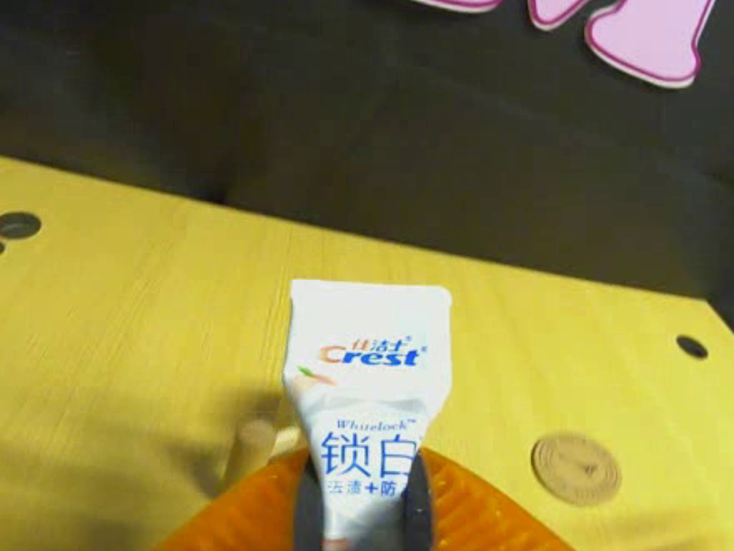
Prompt: What distance separates the round brown coaster @ [575, 468] from the camera in m? Number only.
Response: 0.400

Prompt: Please tell me the depth of the white toothpaste tube @ [367, 372] as seen from the camera. (Unit: m) Number only.
Response: 0.141

Prompt: In this photo, does the spot at [520, 4] lie less than 0.2 m from the point the shot was taken from? True or false?
Response: False.

Prompt: Compute the depth of the spot at [109, 134] in camera coordinates. (Unit: m) Number only.
Response: 0.514

Prompt: What is the depth value of the spot at [130, 308] in m? Number only.
Response: 0.426

Prompt: Along the viewing direction, how far away is the spot at [709, 217] in m? Number only.
Response: 0.590

Prompt: Depth estimate for the spot at [198, 357], please. (Unit: m) Number only.
Response: 0.408

